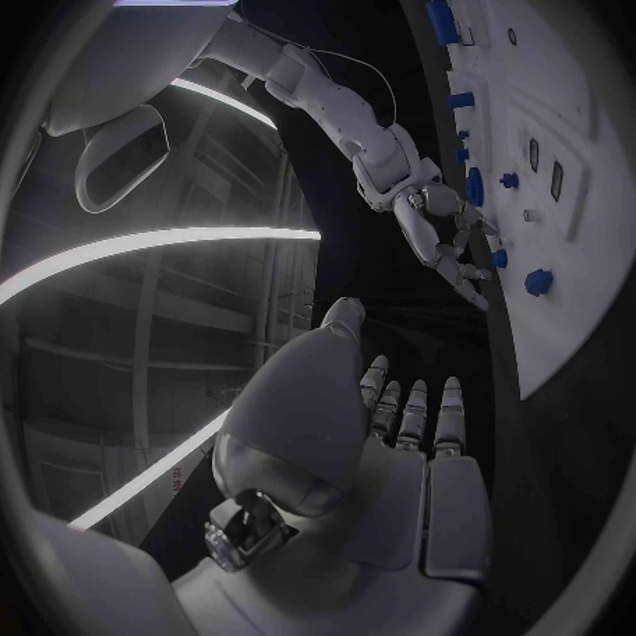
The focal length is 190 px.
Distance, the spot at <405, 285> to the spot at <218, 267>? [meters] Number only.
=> 2.141
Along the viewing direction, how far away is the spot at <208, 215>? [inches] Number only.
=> 86.4
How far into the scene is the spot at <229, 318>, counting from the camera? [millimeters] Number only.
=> 2034
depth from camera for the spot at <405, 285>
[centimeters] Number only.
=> 106.9
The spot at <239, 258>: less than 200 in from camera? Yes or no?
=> yes
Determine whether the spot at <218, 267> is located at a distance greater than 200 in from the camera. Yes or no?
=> no
